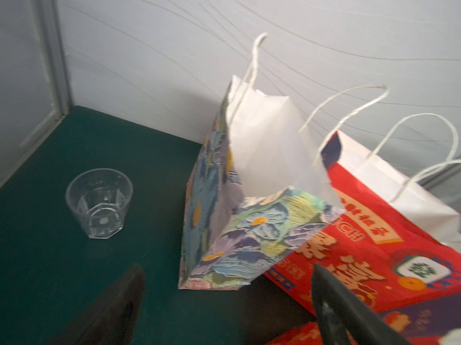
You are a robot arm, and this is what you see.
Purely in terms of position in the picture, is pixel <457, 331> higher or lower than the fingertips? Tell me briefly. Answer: Pixel <457, 331> is lower in the picture.
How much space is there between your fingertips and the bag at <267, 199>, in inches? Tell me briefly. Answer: From the end effector fingertips to the bag at <267, 199> it is 3 inches.
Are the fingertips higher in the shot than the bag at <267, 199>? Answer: No.
